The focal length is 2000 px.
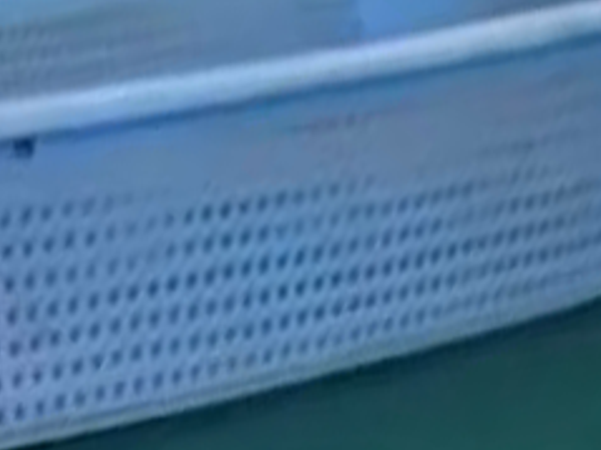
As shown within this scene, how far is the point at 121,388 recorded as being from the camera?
47.7cm

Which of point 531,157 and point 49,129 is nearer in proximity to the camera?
point 49,129

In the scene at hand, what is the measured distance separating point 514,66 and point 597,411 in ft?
0.374

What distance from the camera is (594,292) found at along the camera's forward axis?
0.549m

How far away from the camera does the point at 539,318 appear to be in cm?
54.0

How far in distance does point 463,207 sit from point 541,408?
0.072 metres

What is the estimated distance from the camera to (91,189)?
44.6cm

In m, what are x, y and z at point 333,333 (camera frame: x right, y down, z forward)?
(0.008, 0.027, 0.502)

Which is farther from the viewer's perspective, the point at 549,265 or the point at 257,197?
the point at 549,265

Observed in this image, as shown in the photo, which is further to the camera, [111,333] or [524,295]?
[524,295]

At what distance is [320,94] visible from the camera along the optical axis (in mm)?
471

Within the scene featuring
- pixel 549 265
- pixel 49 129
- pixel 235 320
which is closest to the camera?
pixel 49 129

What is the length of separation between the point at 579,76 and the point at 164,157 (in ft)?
0.374

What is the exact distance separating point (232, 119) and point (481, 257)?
9.1cm

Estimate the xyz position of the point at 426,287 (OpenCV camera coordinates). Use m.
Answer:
(0.032, 0.016, 0.513)

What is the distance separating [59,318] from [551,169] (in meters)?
0.134

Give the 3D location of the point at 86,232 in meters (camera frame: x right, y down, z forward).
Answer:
(-0.048, 0.002, 0.453)

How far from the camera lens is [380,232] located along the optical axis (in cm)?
49.1

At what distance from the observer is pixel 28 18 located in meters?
0.617

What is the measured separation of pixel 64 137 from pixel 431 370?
13.8 centimetres

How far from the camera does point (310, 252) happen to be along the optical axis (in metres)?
0.483

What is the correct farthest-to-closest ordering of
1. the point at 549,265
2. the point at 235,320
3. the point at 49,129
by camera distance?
the point at 549,265, the point at 235,320, the point at 49,129

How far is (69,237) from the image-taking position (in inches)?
17.77
